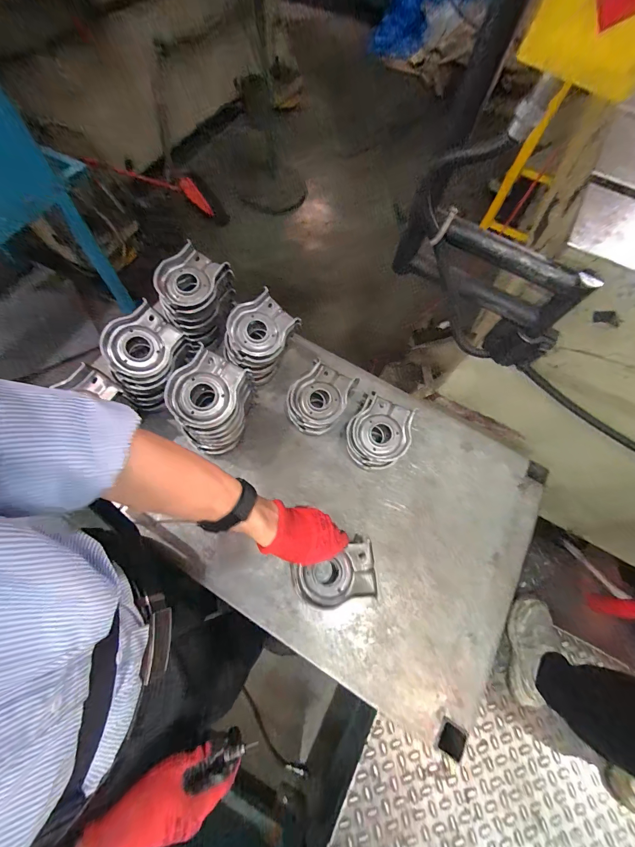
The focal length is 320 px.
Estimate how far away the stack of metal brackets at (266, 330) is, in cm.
64.4
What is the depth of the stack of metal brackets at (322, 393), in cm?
63.2
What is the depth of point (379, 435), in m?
0.59
